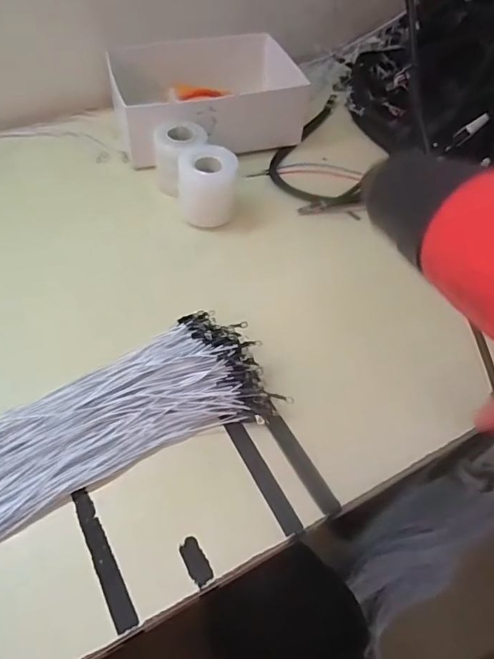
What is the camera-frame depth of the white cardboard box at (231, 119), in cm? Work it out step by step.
Edge pixels: (115, 113), (310, 83)
Real size across the view ≈ 25.1 cm
Size in pixels = √((310 − 115)² + (113 − 83)²) = 197 px
Focal length ≈ 470 px
Depth = focal length × real size / size in pixels = 470 × 25.1 / 197 = 59.9 cm
